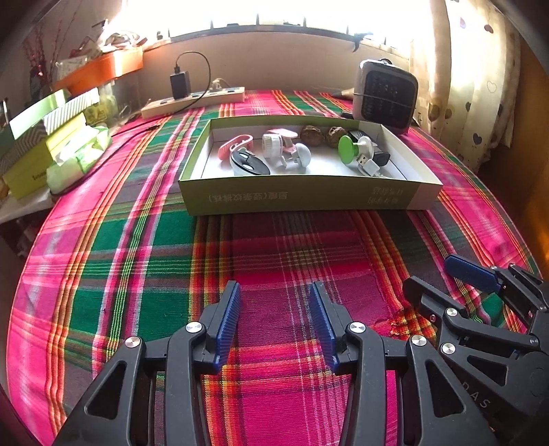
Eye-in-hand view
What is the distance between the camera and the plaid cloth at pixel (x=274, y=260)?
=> The depth at the plaid cloth at pixel (x=274, y=260) is 5.6 inches.
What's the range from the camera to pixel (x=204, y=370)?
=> From the lens, pixel (x=204, y=370) is about 2.5 inches away.
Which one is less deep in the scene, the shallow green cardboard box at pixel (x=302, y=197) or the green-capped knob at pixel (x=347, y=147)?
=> Checking the shallow green cardboard box at pixel (x=302, y=197) against the green-capped knob at pixel (x=347, y=147), the one with less depth is the shallow green cardboard box.
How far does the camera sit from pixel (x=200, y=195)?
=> In camera coordinates, pixel (x=200, y=195) has a depth of 5.7 inches.
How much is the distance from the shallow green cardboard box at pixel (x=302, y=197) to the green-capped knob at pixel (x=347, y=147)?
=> The real-world distance between the shallow green cardboard box at pixel (x=302, y=197) and the green-capped knob at pixel (x=347, y=147) is approximately 4.1 inches.
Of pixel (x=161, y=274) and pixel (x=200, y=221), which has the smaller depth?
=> Of pixel (x=161, y=274) and pixel (x=200, y=221), the one in front from the camera's view is pixel (x=161, y=274).
